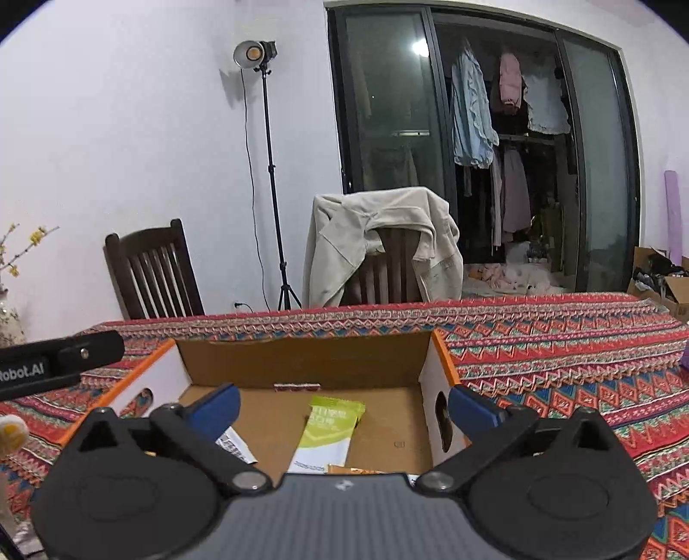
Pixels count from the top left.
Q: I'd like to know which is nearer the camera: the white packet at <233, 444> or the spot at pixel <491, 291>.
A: The white packet at <233, 444>.
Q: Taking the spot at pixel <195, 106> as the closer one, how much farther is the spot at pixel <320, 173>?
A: Roughly 0.58 meters.
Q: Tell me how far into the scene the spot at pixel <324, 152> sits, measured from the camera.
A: Roughly 1.69 meters.
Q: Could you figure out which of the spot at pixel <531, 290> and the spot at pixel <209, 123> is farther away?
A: The spot at pixel <531, 290>.
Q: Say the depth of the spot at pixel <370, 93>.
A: Roughly 1.66 meters.
